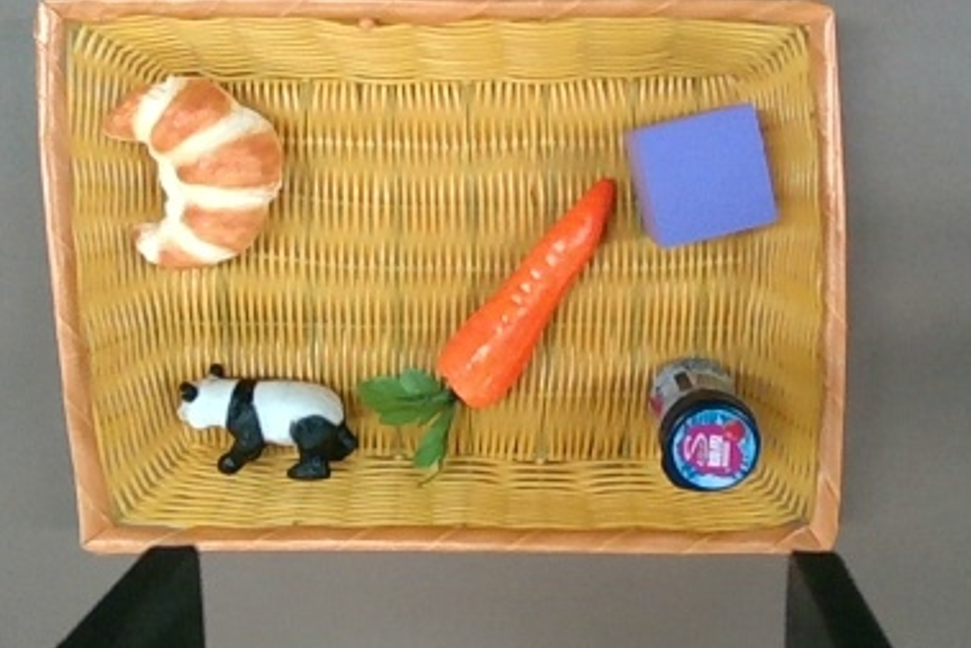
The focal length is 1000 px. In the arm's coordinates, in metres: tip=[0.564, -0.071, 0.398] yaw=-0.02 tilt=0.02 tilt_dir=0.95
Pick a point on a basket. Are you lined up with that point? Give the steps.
Basket: at (441, 126)
Going straight down, the gripper lands at: (529, 304)
Gap right in the picture ≈ -0.047 m
Gap up in the picture ≈ 0.095 m
Picture right, in the arm's axes = (cos(yaw), sin(yaw)) = (cos(-0.02), sin(-0.02)) = (1.000, -0.020)
Picture up, in the arm's axes = (-sin(yaw), cos(yaw)) = (0.020, 1.000)
Move = gap right × picture right + gap up × picture up = -0.047 × (1.000, -0.020) + 0.095 × (0.020, 1.000) = (-0.045, 0.096) m
New position = tip + move = (0.564, -0.071) + (-0.045, 0.096) = (0.519, 0.025) m
Distance to move = √((-0.045)² + 0.096²) = 0.106 m
Lined up (within 0.02 m)? 0.106 ≥ 0.02, so no
